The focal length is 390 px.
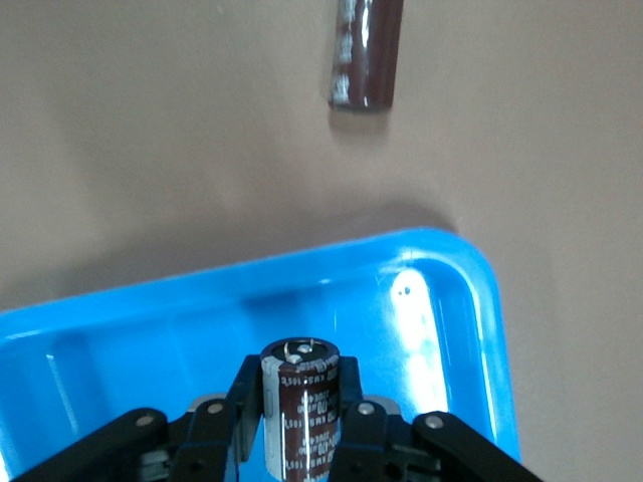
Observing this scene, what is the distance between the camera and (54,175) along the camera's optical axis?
0.200 meters

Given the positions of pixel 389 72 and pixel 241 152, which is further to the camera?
pixel 241 152

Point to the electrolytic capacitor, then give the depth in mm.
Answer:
(300, 404), 136 mm

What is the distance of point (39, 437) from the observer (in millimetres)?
209

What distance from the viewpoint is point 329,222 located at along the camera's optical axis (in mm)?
202

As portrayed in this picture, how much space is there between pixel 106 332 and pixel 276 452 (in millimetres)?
128

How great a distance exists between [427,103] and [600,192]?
10.0cm

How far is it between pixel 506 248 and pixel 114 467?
0.190 m

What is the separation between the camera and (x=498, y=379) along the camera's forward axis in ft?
0.597

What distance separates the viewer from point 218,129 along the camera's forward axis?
19.5 cm

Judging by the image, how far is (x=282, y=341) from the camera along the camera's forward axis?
0.514 ft

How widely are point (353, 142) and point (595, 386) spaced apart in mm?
191

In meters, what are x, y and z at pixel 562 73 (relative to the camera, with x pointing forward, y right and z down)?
(0.187, 0.115, -0.083)

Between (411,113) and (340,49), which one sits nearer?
(340,49)

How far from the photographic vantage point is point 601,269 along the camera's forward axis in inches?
8.04

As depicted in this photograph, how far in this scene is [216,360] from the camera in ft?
0.703

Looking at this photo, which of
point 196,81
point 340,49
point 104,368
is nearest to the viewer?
point 340,49

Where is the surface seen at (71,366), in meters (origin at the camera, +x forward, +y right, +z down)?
(0.216, -0.141, 0.068)
